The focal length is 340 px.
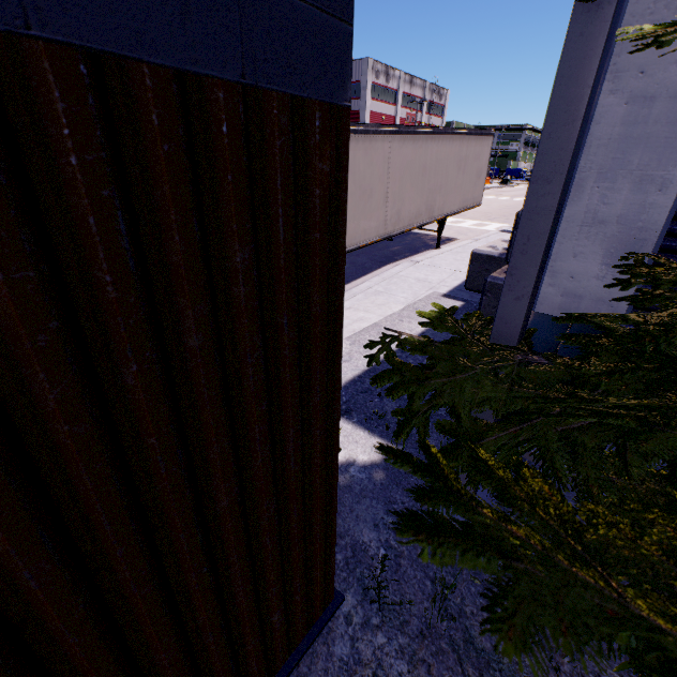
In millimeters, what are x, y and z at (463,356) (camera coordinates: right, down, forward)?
(831, 118, 2276)

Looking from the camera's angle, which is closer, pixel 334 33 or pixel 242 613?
pixel 334 33

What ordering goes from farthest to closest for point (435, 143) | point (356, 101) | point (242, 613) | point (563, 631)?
point (356, 101)
point (435, 143)
point (242, 613)
point (563, 631)

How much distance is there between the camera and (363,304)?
784 cm

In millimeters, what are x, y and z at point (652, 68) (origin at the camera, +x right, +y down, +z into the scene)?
(2944, -2530, 3204)

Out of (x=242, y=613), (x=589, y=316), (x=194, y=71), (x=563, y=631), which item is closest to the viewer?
(x=563, y=631)

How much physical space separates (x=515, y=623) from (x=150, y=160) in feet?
3.33

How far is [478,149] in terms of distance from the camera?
13.0 m

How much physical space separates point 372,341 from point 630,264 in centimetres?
308

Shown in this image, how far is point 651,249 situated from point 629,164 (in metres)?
0.91

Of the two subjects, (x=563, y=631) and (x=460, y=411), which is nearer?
(x=563, y=631)

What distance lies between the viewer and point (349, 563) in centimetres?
273

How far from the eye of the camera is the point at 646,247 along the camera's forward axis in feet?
11.9

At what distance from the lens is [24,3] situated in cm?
54

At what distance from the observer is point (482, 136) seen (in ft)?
42.6

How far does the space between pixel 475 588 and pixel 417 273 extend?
8.06 meters

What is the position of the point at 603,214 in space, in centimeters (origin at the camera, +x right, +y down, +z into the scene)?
(293, -136, 377)

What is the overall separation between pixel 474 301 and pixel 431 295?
38.6 inches

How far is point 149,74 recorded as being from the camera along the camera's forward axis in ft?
2.27

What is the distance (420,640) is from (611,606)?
8.04 ft

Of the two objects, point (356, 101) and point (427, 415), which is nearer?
point (427, 415)

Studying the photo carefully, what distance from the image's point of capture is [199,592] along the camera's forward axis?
1.30m

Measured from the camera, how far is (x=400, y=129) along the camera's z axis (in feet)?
29.5
